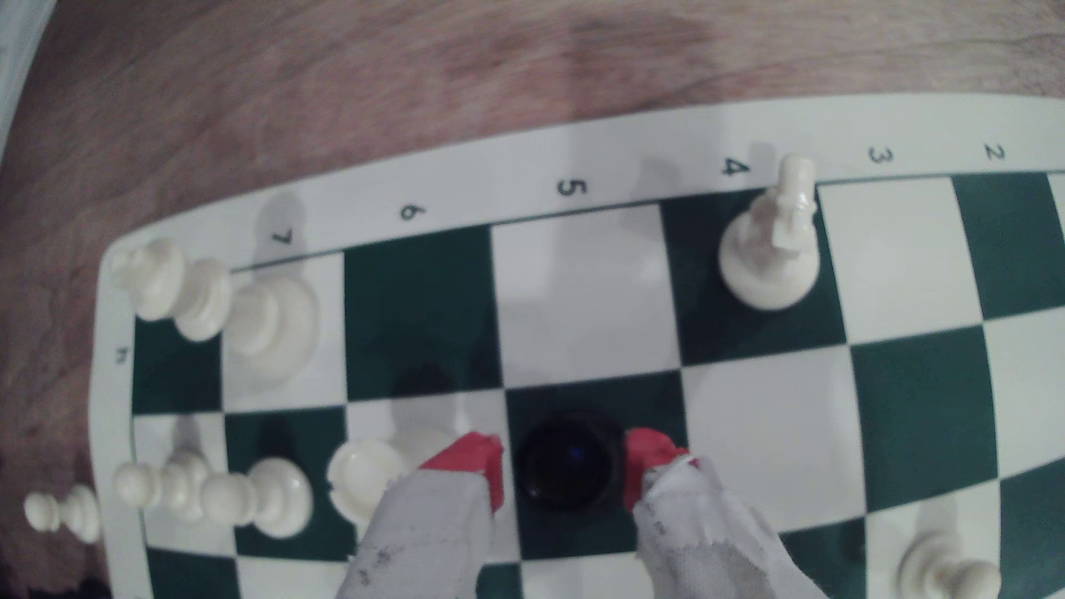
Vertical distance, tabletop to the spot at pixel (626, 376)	0.0 cm
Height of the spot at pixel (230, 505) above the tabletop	2.7 cm
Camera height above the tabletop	14.4 cm
